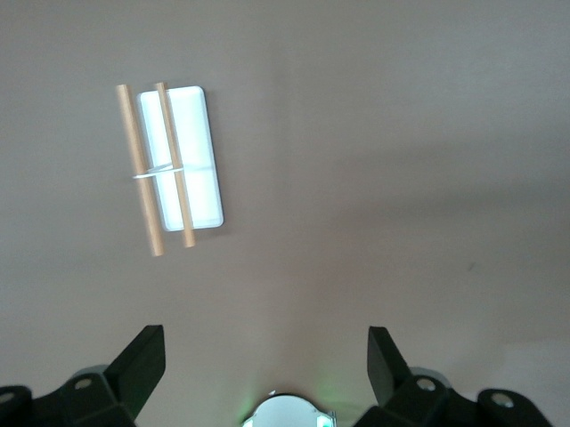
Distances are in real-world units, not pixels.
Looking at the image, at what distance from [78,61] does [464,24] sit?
624 millimetres

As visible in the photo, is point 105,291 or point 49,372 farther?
point 49,372

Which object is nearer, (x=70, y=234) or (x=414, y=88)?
(x=414, y=88)

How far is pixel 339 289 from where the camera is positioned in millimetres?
656

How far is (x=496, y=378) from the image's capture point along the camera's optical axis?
0.697 m

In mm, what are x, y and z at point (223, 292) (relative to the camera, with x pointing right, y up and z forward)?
(-125, -145, 665)

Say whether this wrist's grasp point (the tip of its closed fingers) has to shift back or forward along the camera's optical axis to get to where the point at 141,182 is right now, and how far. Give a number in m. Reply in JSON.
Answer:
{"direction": "forward", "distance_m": 0.315}

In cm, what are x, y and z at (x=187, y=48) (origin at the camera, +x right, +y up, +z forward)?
(-16.2, 27.4, 55.5)

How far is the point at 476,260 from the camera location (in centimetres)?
63.3

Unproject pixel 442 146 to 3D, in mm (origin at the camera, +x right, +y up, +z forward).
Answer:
(262, 121, 583)

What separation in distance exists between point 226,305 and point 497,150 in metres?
0.562

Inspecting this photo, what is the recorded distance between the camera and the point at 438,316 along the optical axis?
66.5cm

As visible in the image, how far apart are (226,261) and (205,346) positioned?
0.194 meters

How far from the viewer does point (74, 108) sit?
23.03 inches

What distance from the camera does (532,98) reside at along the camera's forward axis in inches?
22.02

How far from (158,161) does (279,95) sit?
0.237m

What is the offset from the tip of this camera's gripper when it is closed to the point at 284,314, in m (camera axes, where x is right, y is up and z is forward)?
(0.004, -0.127, 0.509)

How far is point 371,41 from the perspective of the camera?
1.787 ft

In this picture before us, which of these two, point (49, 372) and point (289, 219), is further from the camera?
point (49, 372)

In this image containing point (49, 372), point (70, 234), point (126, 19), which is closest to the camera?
point (126, 19)

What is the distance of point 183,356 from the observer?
2.315 ft

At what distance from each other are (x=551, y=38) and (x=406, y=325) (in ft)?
1.771

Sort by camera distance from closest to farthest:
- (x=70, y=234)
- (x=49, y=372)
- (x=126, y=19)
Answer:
(x=126, y=19) < (x=70, y=234) < (x=49, y=372)

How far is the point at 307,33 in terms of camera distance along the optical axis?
54.4 cm

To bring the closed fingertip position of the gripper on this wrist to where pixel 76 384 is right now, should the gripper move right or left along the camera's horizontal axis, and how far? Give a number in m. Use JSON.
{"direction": "left", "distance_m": 0.054}

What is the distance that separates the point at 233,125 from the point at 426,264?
0.428 m

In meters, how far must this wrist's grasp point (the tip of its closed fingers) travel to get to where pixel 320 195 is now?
0.463
